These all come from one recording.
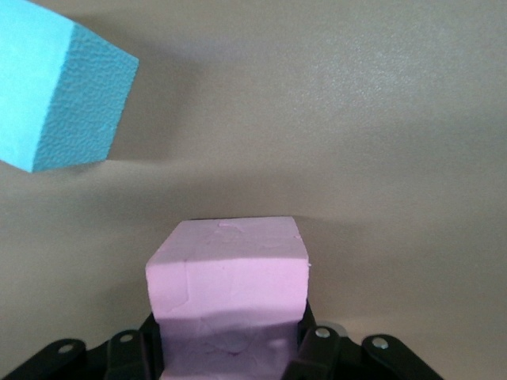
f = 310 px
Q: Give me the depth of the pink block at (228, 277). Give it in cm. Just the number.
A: 12.1
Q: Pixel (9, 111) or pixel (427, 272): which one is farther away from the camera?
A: pixel (427, 272)
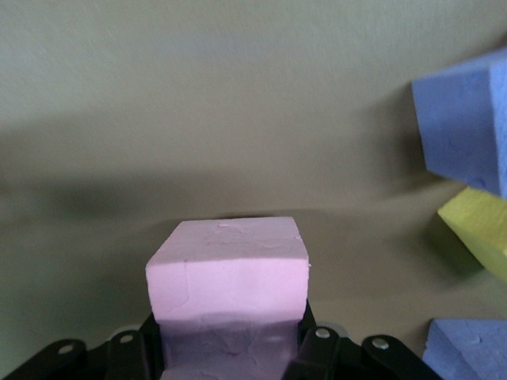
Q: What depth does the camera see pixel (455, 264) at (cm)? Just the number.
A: 21.5
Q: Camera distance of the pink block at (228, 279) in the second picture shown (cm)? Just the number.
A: 12.1
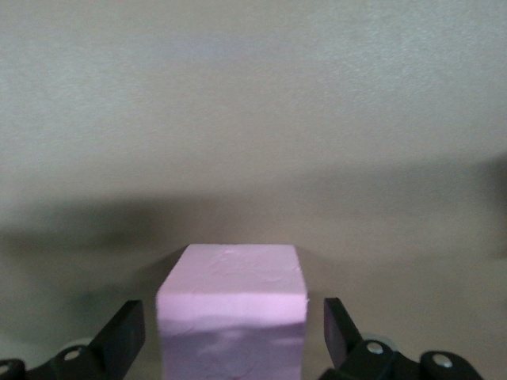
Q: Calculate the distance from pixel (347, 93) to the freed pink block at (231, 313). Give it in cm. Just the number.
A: 12.7
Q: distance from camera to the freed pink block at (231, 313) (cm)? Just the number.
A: 13.1
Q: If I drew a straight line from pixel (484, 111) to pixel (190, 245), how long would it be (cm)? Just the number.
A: 18.3
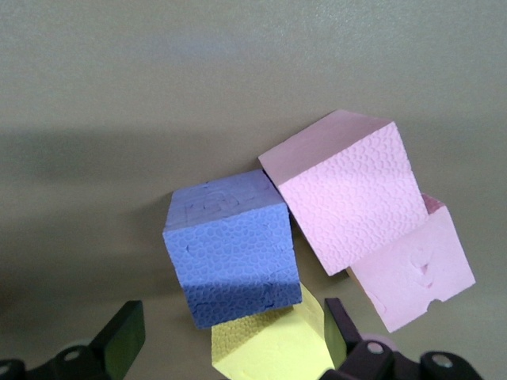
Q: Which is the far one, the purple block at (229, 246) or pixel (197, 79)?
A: pixel (197, 79)
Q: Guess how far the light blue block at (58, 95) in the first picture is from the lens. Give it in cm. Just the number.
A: 11.3
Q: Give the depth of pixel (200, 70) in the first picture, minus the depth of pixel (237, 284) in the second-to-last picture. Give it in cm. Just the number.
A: 2.5
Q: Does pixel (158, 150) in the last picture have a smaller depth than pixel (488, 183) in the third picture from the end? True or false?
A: false
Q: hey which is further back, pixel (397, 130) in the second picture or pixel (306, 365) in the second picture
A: pixel (397, 130) in the second picture
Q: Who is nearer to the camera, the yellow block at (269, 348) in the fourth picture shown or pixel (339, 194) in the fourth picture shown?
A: pixel (339, 194) in the fourth picture shown
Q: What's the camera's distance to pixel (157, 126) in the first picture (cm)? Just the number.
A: 17.0
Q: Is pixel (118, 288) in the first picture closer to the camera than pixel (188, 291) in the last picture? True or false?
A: false
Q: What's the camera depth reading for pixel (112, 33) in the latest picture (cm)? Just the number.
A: 15.9
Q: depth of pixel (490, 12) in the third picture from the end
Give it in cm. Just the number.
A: 17.2
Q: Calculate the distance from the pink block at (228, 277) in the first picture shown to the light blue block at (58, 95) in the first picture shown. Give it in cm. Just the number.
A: 9.4
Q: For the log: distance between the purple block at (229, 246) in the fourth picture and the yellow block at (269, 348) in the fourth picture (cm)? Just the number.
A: 7.0
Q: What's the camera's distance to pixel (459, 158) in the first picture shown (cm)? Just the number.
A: 16.7
